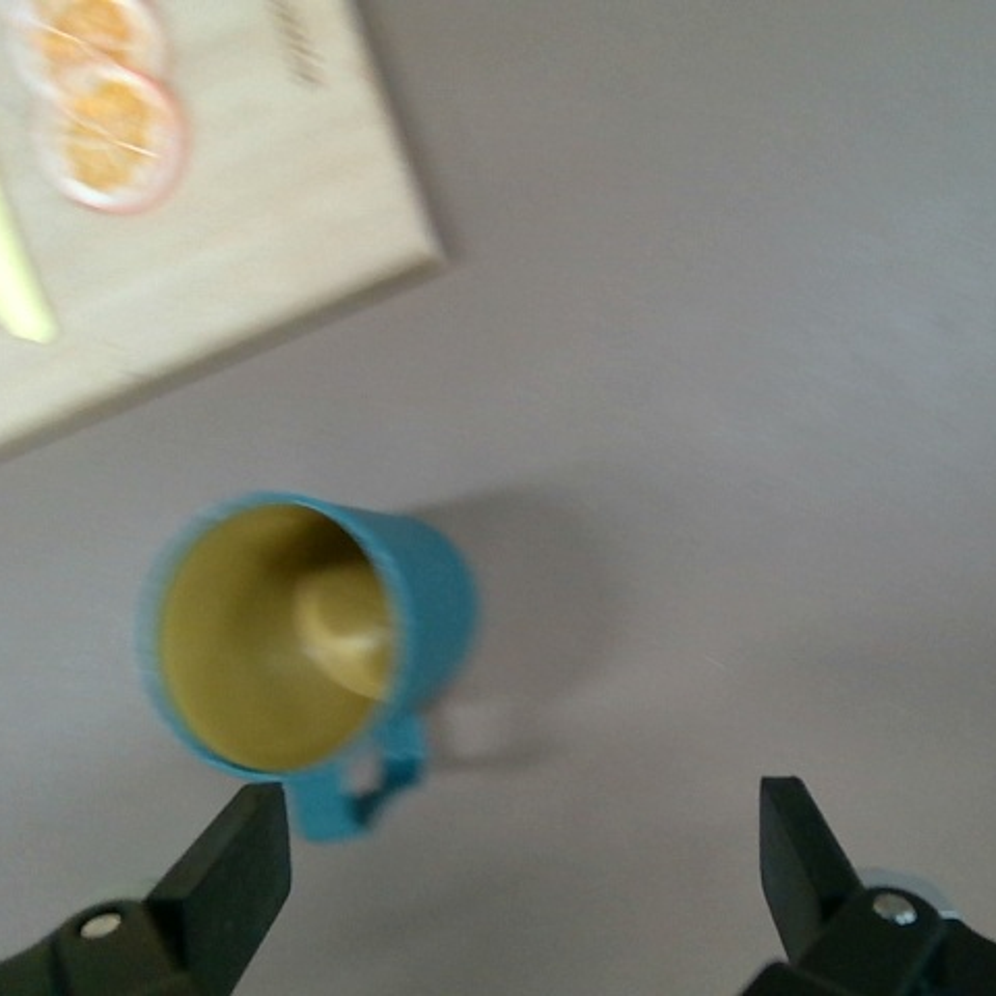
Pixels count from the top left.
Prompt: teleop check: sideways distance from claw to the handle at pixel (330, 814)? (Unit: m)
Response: Left: 0.065 m.

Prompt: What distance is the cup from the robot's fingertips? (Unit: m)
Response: 0.176 m.

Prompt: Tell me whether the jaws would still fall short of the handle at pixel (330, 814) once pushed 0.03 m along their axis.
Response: Yep.

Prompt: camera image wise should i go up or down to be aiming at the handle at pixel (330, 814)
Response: Down.

